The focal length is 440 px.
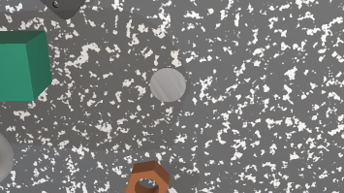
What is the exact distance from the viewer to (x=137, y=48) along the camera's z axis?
27.2 centimetres

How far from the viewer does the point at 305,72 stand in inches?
10.67

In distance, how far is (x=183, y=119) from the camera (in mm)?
287

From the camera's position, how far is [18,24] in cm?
27.1

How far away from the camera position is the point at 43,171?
1.008ft

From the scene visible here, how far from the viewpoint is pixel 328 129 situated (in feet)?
0.931

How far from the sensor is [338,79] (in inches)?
10.68

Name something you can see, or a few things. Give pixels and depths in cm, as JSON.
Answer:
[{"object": "coin", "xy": [168, 84], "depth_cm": 27.7}, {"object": "block", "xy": [9, 65], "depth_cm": 24.5}, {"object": "nut", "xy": [144, 192], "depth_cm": 30.2}]
